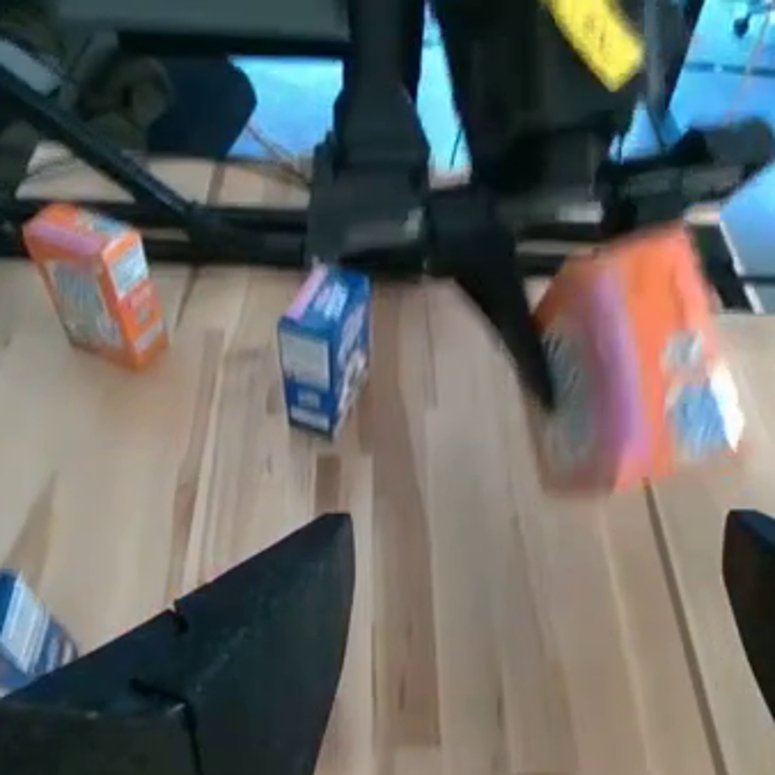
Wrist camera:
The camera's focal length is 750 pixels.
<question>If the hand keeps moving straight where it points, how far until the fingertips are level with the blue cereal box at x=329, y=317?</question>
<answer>0.422 metres in the pointing direction.</answer>
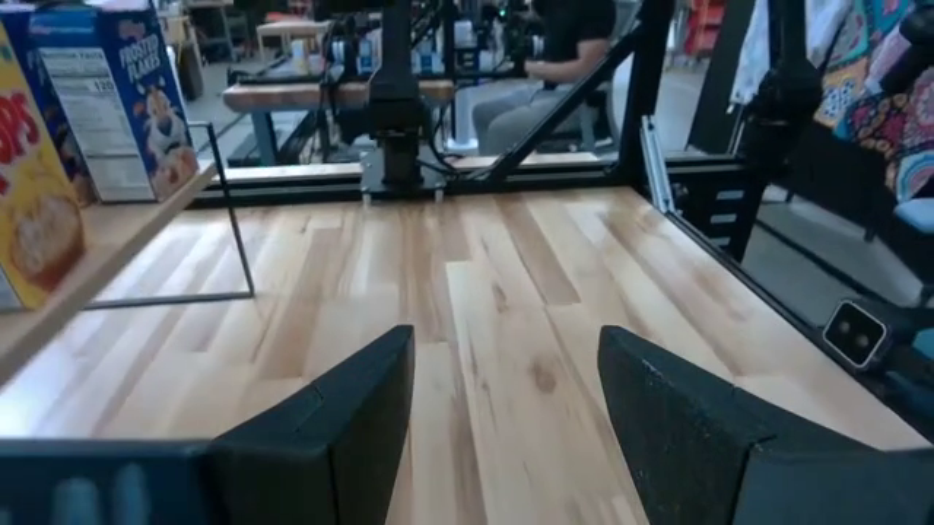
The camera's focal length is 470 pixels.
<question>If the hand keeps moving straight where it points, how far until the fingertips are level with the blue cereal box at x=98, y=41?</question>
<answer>0.211 metres in the pointing direction.</answer>
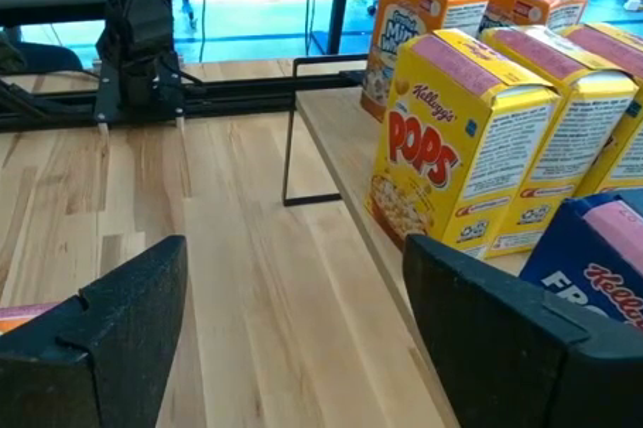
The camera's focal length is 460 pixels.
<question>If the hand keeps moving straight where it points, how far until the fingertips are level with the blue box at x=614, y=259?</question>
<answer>0.021 metres in the pointing direction.</answer>
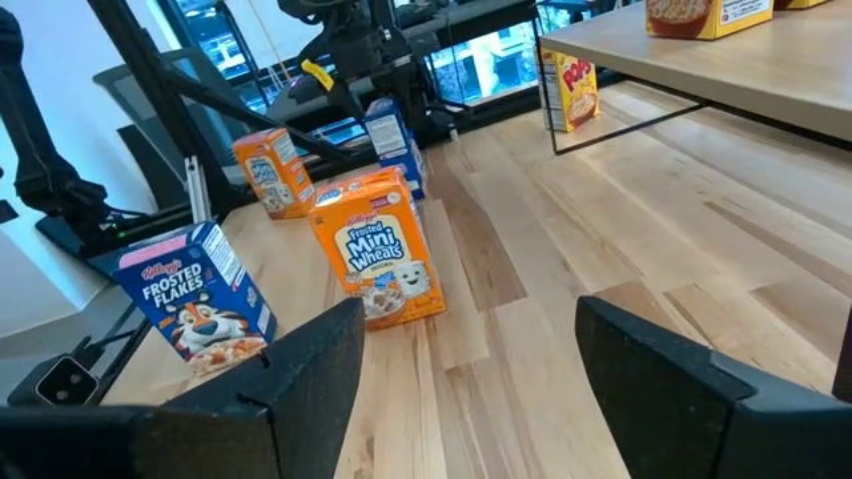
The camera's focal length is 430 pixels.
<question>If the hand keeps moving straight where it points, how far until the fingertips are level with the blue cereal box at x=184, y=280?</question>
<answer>0.212 metres in the pointing direction.</answer>
